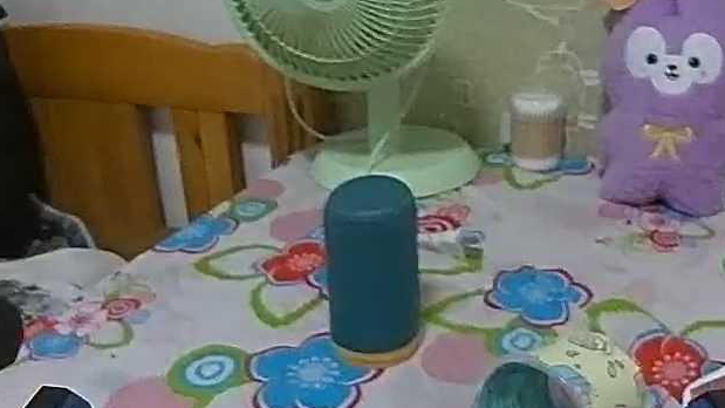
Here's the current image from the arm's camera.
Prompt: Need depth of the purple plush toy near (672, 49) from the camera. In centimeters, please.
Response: 61.1 centimeters

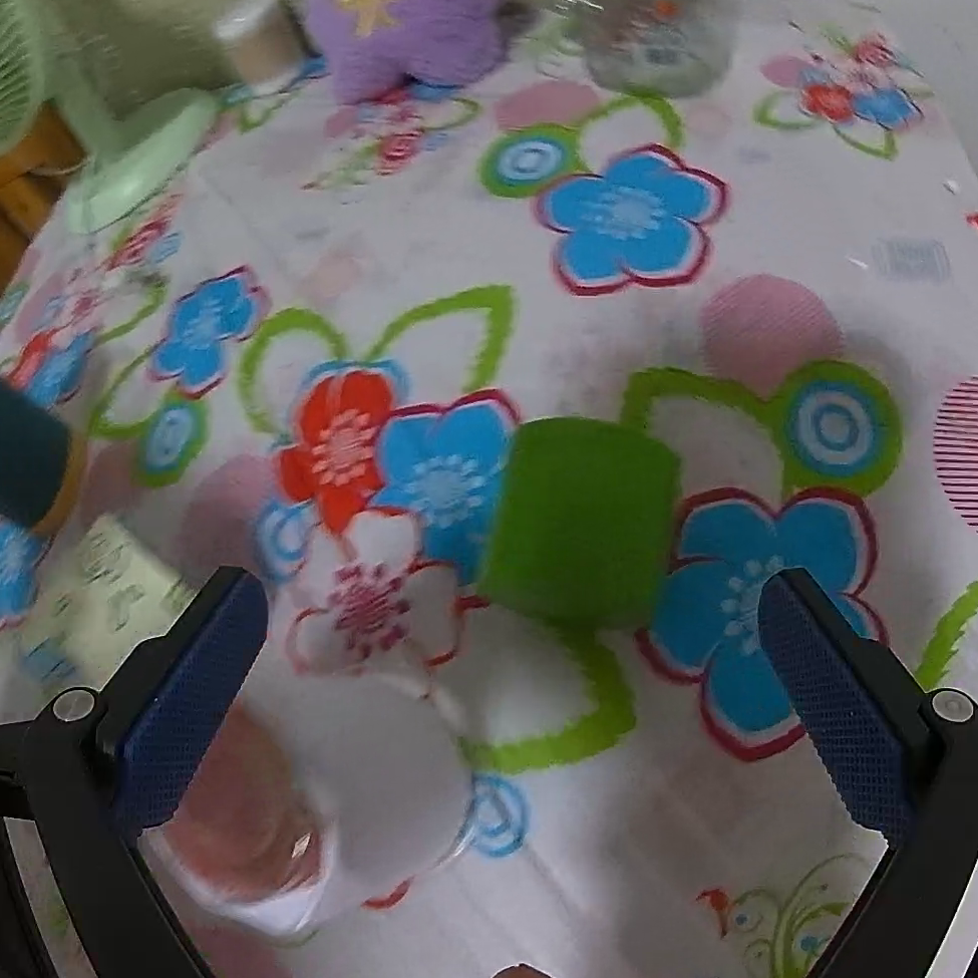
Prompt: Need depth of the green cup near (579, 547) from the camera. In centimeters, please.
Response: 14.9 centimeters

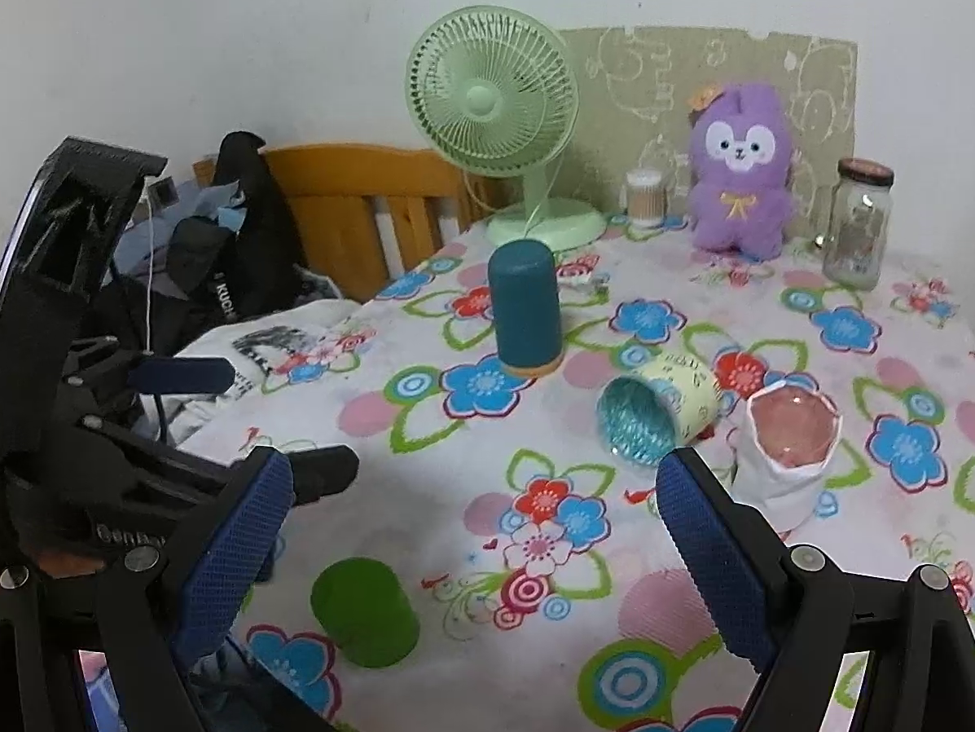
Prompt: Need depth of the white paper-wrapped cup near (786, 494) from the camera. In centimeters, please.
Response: 23.0 centimeters

